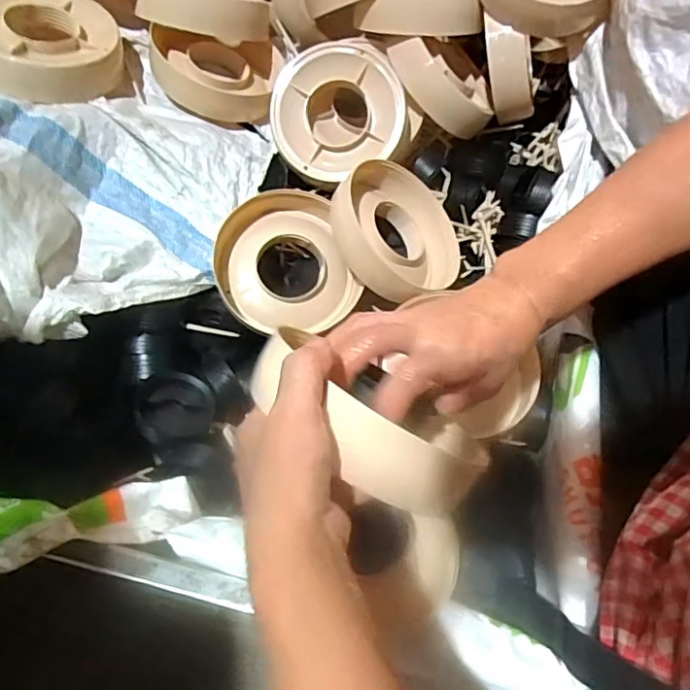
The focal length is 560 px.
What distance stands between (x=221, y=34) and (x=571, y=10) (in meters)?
0.385

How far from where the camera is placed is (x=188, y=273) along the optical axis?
58.9cm

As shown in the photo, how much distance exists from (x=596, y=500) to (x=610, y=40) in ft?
1.581

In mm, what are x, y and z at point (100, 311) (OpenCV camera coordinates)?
(-225, -31, 514)

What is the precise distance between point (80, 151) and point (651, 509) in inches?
24.04

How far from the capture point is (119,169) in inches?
23.74

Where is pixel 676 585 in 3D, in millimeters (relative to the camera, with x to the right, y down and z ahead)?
(199, 144, 335)

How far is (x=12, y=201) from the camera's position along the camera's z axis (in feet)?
1.692

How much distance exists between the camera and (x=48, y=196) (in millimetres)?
564

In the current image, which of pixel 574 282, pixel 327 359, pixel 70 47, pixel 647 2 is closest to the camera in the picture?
pixel 327 359

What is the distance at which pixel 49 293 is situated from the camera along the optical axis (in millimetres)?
506

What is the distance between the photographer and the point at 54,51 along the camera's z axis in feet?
1.922

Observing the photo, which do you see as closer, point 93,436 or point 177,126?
point 93,436

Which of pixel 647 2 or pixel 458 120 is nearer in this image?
pixel 647 2

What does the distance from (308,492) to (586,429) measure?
33.0 cm

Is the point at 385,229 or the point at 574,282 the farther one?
the point at 385,229

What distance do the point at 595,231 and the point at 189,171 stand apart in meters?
0.436

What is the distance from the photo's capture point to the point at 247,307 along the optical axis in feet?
1.982

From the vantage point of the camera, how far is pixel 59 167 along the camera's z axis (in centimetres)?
56.7

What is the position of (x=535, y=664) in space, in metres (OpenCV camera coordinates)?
(0.137, 0.230, 0.402)

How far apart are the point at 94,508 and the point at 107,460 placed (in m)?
0.097

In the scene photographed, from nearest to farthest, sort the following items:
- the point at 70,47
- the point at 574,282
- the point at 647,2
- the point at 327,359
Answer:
the point at 327,359 → the point at 574,282 → the point at 647,2 → the point at 70,47

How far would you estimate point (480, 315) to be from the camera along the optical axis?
1.145ft
